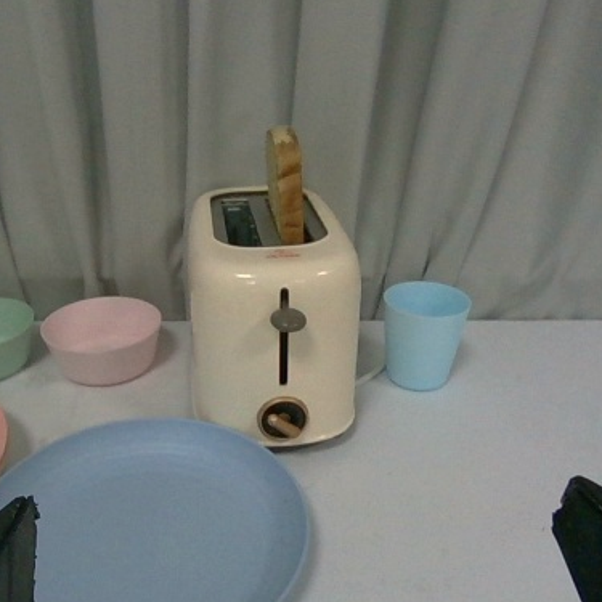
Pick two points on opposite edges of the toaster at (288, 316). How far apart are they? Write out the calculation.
True size: about 12.5 cm
Opposite edges: (190, 316), (358, 316)
Size in pixels = 358 - 190 = 168 px
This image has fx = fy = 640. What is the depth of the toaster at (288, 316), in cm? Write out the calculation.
Depth = focal length * true size / size in pixels = 640 * 12.5 / 168 = 47.6 cm
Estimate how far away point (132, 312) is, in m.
0.671
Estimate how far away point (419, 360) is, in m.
0.576
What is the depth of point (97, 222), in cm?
64.7
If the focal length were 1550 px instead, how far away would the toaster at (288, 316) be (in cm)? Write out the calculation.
Depth = focal length * true size / size in pixels = 1550 * 12.5 / 168 = 115.3 cm
